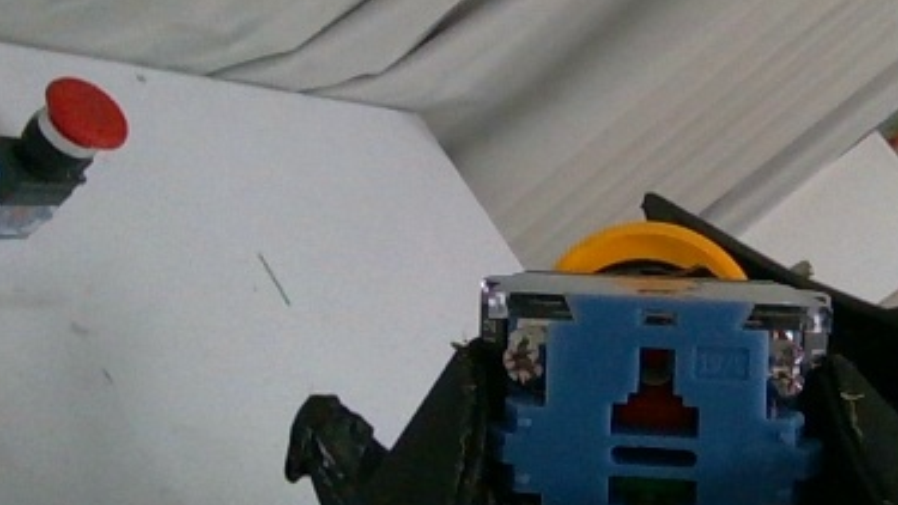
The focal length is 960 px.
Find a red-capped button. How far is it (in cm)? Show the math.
Position in the image: (89, 120)
Opposite edges: (52, 81), (118, 147)
Apparent span = sqrt((118 - 52)**2 + (147 - 81)**2) = 93 px
Physical span ~ 3.7 cm
Distance from the camera = focal length * physical span / apparent span = 960 * 3.7 / 93 = 38.2 cm
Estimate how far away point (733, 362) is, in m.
0.09
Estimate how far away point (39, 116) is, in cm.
38.9
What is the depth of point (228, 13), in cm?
57.6
